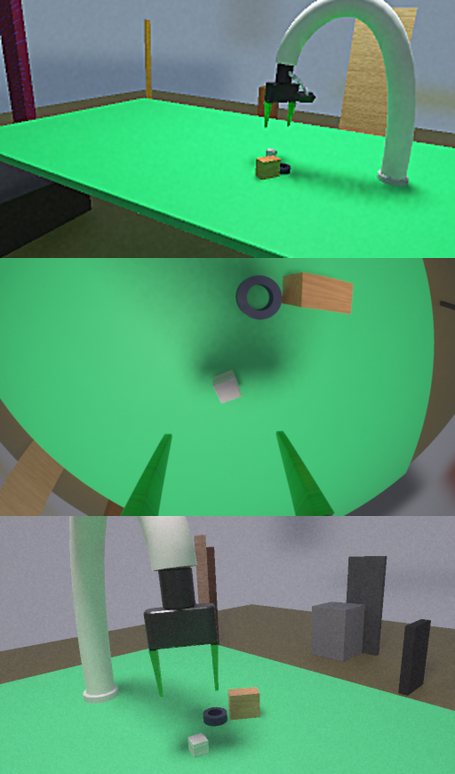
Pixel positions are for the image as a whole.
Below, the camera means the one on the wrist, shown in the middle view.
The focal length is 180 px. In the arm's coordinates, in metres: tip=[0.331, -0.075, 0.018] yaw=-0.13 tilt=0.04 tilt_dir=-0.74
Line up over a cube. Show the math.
Cube: pixel (226, 386)
Going straight down, the gripper lands at: (220, 387)
Gap right in the image ≈ 0.008 m
Gap up in the image ≈ 0.001 m
Image right, in the arm's axes = (cos(yaw), sin(yaw)) = (cos(-0.13), sin(-0.13)) = (0.992, -0.130)
Image up, in the arm's axes = (-sin(yaw), cos(yaw)) = (0.130, 0.992)
Move = gap right * image right + gap up * image up = 0.008 * (0.992, -0.130) + 0.001 * (0.130, 0.992) = (0.008, 0.000) m
Target = tip + move = (0.331, -0.075) + (0.008, 0.000) = (0.339, -0.075) m
Length of the move = sqrt(0.008^2 + 0.000^2) = 0.008 m
Lined up before moving (within 0.02 m)? 0.008 < 0.02, so yes
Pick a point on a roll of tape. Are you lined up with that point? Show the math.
Roll of tape: pixel (273, 297)
Going straight down, the gripper lands at: (220, 387)
Gap right in the image ≈ 0.065 m
Gap up in the image ≈ 0.112 m
Image right, in the arm's axes = (cos(yaw), sin(yaw)) = (cos(-0.13), sin(-0.13)) = (0.992, -0.130)
Image up, in the arm's axes = (-sin(yaw), cos(yaw)) = (0.130, 0.992)
Move = gap right * image right + gap up * image up = 0.065 * (0.992, -0.130) + 0.112 * (0.130, 0.992) = (0.079, 0.103) m
Target = tip + move = (0.331, -0.075) + (0.079, 0.103) = (0.410, 0.028) m
Length of the move = sqrt(0.079^2 + 0.103^2) = 0.130 m
Lined up (within 0.02 m)? 0.130 >= 0.02, so no
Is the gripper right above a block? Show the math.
Block: pixel (317, 292)
Going straight down, the gripper lands at: (220, 387)
Gap right in the image ≈ 0.101 m
Gap up in the image ≈ 0.123 m
Image right, in the arm's axes = (cos(yaw), sin(yaw)) = (cos(-0.13), sin(-0.13)) = (0.992, -0.130)
Image up, in the arm's axes = (-sin(yaw), cos(yaw)) = (0.130, 0.992)
Move = gap right * image right + gap up * image up = 0.101 * (0.992, -0.130) + 0.123 * (0.130, 0.992) = (0.116, 0.109) m
Target = tip + move = (0.331, -0.075) + (0.116, 0.109) = (0.447, 0.034) m
Length of the move = sqrt(0.116^2 + 0.109^2) = 0.159 m
Lined up (within 0.02 m)? 0.159 >= 0.02, so no
